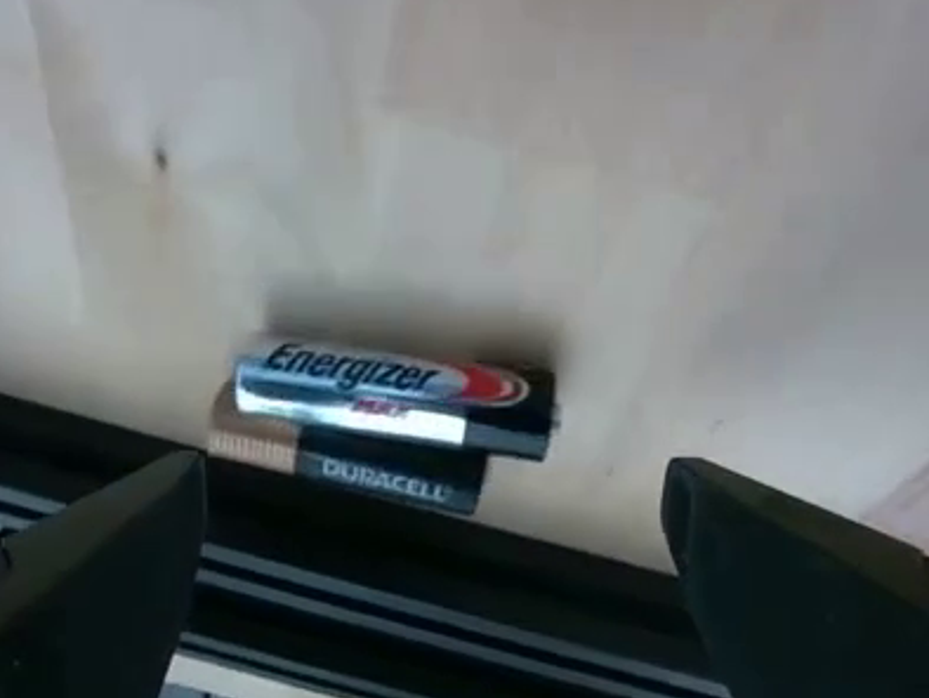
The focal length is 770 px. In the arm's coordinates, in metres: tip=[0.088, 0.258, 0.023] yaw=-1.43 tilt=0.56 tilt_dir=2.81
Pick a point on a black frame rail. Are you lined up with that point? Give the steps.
Black frame rail: at (392, 604)
Where the gripper would land: (462, 432)
Gap right in the image ≈ -0.009 m
Gap up in the image ≈ -0.057 m
Image right, in the arm's axes = (cos(yaw), sin(yaw)) = (cos(-1.43), sin(-1.43)) = (0.140, -0.990)
Image up, in the arm's axes = (-sin(yaw), cos(yaw)) = (0.990, 0.140)
Move = gap right * image right + gap up * image up = -0.009 * (0.140, -0.990) + (-0.057) * (0.990, 0.140) = (-0.058, 0.001) m
New position = tip + move = (0.088, 0.258) + (-0.058, 0.001) = (0.030, 0.259) m
Length of the move = sqrt((-0.058)^2 + 0.001^2) = 0.058 m
Lined up (within 0.02 m)? 0.058 >= 0.02, so no
